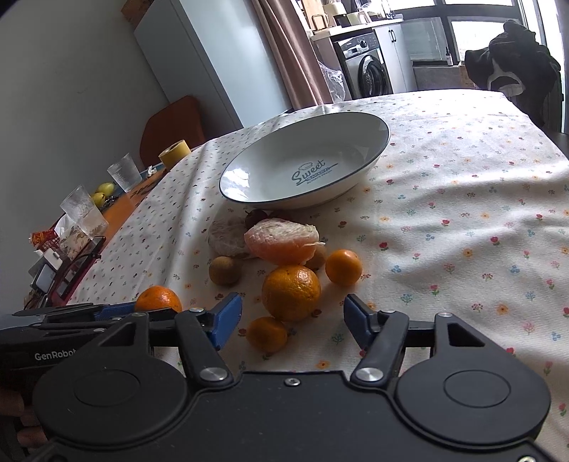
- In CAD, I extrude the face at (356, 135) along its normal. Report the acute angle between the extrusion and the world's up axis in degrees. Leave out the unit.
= 36
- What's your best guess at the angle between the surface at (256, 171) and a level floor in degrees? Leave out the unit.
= 34
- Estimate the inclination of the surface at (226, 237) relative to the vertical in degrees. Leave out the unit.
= 71
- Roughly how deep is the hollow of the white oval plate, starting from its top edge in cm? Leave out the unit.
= 3
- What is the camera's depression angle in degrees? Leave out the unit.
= 36
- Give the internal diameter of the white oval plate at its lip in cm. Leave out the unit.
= 20
